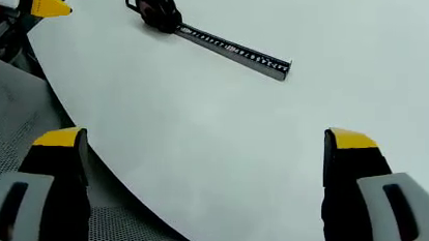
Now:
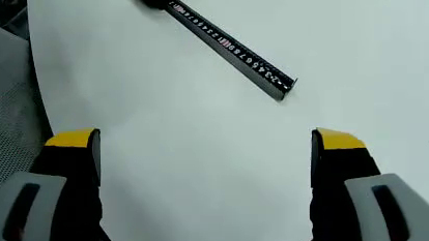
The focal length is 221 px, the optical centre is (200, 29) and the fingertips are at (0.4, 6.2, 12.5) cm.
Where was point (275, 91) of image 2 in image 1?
[277, 74]
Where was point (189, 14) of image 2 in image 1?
[195, 33]
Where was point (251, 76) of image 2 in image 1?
[256, 67]
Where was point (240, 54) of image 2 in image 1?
[245, 53]
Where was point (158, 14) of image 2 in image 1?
[168, 38]
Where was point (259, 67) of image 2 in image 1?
[261, 60]
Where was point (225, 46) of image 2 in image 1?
[231, 50]
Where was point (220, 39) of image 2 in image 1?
[226, 47]
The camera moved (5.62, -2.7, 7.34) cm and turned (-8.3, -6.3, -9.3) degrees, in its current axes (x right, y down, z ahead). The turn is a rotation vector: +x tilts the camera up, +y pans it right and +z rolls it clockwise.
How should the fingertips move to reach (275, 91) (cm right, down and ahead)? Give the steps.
Same point in image 1: (277, 74)
Lens distortion: small
With the camera's turn undone = (277, 74) rotated by (8.3, 6.3, 9.3) degrees = (297, 57)
Disparity in y = 57 − 91 = -34 px
Pixels from centre = 57 − 29 = 28 px
Depth = (focal length × move down − pixels from centre × move ahead) ÷ disparity = (221 × (-2.7) − 28 × 7.34) ÷ (-34) = (-596.7 − 205.52) ÷ (-34) = -802.22 ÷ (-34) = 23.6 cm
Right of the camera ≈ 8.7 cm
Down from the camera ≈ 7.1 cm
Offset = (right, down, depth) − fingertips = (8.7, 7.1, 23.6) − (0.4, 6.2, 12.5) = (8.3, 0.9, 11.1) cm
Would closing now pinch that exact spot? no
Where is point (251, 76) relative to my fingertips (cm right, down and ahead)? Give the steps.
Same point in image 1: (256, 67)
Lens distortion: small
With the camera's turn undone = (256, 67) rotated by (8.3, 6.3, 9.3) degrees = (277, 46)
Disparity in y = 46 − 76 = -30 px
Pixels from centre = 46 − 29 = 17 px
Depth = (focal length × move down − pixels from centre × move ahead) ÷ disparity = (221 × (-2.7) − 17 × 7.34) ÷ (-30) = (-596.7 − 124.78) ÷ (-30) = -721.48 ÷ (-30) = 24.0 cm
Right of the camera ≈ 5.8 cm
Down from the camera ≈ 5.3 cm
Offset = (right, down, depth) − fingertips = (5.8, 5.3, 24.0) − (0.4, 6.2, 12.5) = (5.4, -0.9, 11.5) cm
Would closing now pinch that exact spot? no
